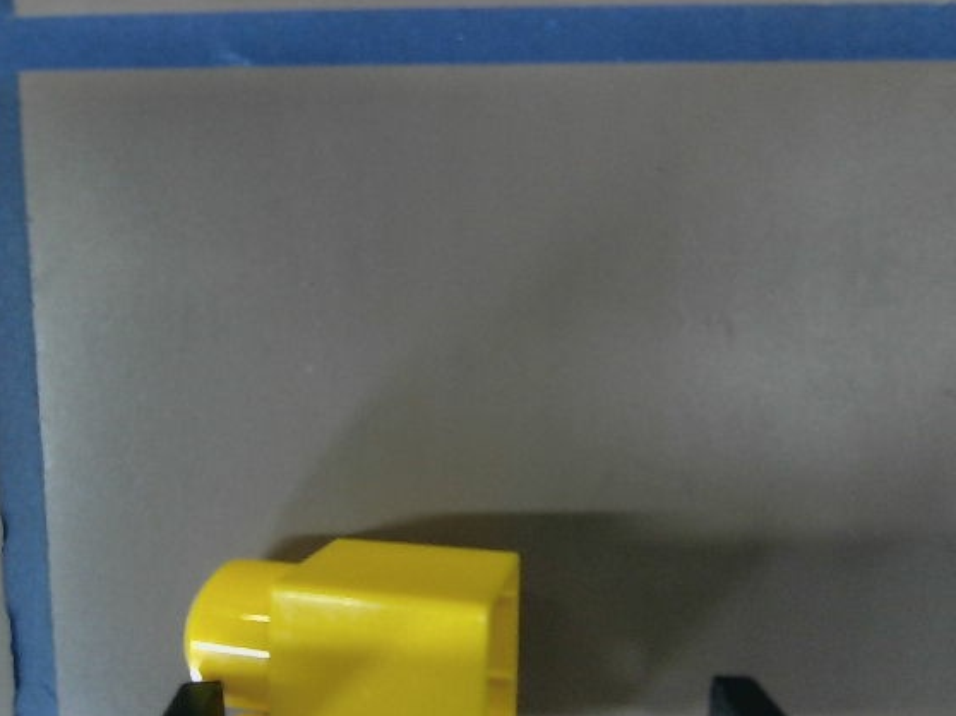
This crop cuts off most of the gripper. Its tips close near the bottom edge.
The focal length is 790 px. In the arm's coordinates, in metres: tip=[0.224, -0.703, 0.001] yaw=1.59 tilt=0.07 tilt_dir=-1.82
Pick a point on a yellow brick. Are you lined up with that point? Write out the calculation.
Yellow brick: pixel (374, 682)
Where the gripper would land: (473, 694)
Offset right in the image ≈ -0.017 m
Offset up in the image ≈ 0.015 m
Image right, in the arm's axes = (cos(yaw), sin(yaw)) = (cos(1.59), sin(1.59)) = (-0.019, 1.000)
Image up, in the arm's axes = (-sin(yaw), cos(yaw)) = (-1.000, -0.019)
Move = offset right * image right + offset up * image up = -0.017 * (-0.019, 1.000) + 0.015 * (-1.000, -0.019) = (-0.015, -0.017) m
New position = tip + move = (0.224, -0.703) + (-0.015, -0.017) = (0.209, -0.720) m
Distance to move = sqrt((-0.015)^2 + (-0.017)^2) = 0.023 m
Lined up (within 0.02 m)? 0.023 >= 0.02, so no
